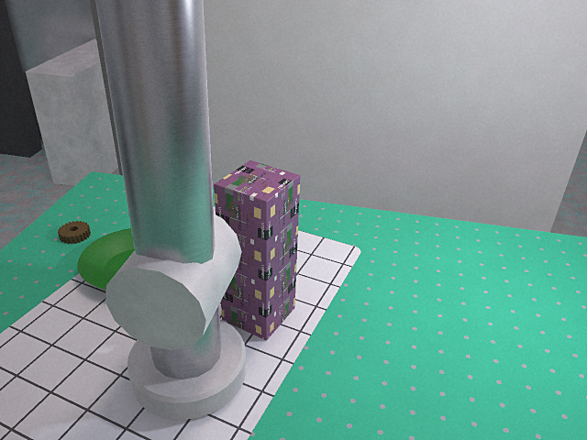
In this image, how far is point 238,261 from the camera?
22.29 inches

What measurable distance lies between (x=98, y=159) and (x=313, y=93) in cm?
182.3

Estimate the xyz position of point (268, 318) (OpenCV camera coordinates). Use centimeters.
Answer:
(-3.1, 12.1, 64.3)

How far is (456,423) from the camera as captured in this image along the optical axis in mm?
569

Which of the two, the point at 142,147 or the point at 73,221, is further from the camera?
the point at 73,221

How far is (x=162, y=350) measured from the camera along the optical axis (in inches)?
21.39

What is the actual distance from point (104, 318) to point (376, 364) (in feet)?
1.16

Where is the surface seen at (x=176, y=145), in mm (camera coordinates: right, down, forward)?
(-93, -59, 417)

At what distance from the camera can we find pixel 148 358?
23.04 inches

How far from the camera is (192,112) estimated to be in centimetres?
41.2

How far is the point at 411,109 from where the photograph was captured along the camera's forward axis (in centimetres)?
109.7

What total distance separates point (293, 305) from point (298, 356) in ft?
0.27

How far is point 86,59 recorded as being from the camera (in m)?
2.54

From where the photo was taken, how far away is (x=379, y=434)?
555mm

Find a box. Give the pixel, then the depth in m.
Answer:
(263, 244), 0.580 m

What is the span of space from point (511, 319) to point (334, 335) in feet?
0.80

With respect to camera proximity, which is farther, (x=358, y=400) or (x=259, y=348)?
(x=259, y=348)

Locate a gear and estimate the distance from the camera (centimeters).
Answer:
[73, 232], 82.5 centimeters

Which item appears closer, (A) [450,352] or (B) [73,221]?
(A) [450,352]
